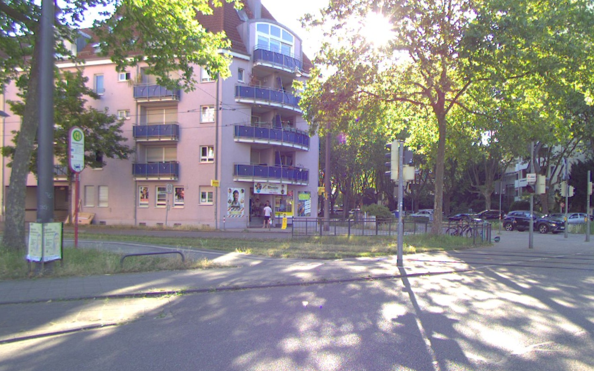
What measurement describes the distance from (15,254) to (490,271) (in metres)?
12.4

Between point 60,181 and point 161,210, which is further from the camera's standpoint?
point 60,181

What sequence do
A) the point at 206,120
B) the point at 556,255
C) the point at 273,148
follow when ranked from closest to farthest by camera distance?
1. the point at 556,255
2. the point at 206,120
3. the point at 273,148

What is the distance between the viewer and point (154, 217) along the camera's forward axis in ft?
108

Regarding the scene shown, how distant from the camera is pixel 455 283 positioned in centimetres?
899

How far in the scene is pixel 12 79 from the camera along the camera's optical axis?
15703mm

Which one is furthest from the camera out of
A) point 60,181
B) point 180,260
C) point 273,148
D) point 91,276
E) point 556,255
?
point 60,181

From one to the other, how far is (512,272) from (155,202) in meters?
27.7

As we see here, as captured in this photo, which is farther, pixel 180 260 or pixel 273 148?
pixel 273 148

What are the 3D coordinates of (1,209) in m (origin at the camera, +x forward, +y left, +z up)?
(12.88, 8.16, -0.67)

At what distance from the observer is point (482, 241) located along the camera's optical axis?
62.2ft

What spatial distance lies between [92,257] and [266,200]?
21.3 metres

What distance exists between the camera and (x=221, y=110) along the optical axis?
103ft

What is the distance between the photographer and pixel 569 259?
1313 centimetres

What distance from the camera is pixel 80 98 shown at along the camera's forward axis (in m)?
33.2

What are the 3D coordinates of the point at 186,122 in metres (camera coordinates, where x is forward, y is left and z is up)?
(32.37, 7.88, 4.28)

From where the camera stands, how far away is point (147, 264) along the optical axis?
11.7m

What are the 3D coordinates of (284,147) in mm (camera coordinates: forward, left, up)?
(35551, 964, 2932)

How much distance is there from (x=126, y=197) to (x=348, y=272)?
27.5 metres

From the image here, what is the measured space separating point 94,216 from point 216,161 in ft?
36.7

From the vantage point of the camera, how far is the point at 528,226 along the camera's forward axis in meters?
29.7

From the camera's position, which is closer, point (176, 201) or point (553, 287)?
point (553, 287)

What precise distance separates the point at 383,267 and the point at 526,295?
399 centimetres
